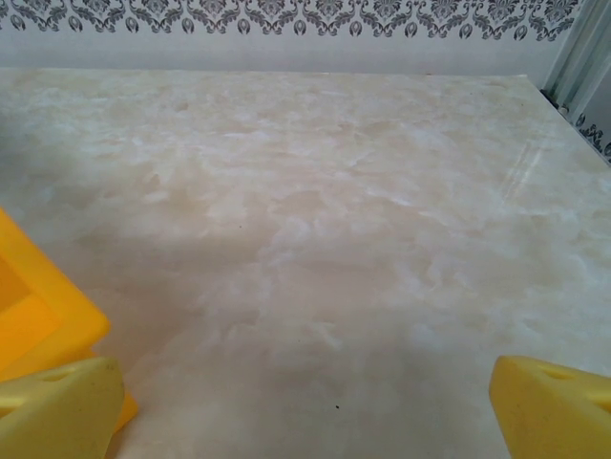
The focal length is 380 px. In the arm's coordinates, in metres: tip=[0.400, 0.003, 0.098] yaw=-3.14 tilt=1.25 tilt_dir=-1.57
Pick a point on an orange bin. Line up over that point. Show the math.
Orange bin: at (34, 335)
Spot straight below the gripper: below the image
Offset right in the image ≈ -0.140 m
Offset up in the image ≈ 0.058 m
Image right, in the arm's axes = (cos(yaw), sin(yaw)) = (cos(-3.14), sin(-3.14)) = (-1.000, -0.002)
Image up, in the arm's axes = (-sin(yaw), cos(yaw)) = (0.002, -1.000)
Move = offset right × image right + offset up × image up = -0.140 × (-1.000, -0.002) + 0.058 × (0.002, -1.000) = (0.140, -0.058) m
New position = tip + move = (0.400, 0.003) + (0.140, -0.058) = (0.540, -0.055) m
Distance to move = √(0.140² + (-0.058)²) = 0.152 m
Already lined up (within 0.02 m)? 0.152 ≥ 0.02, so no
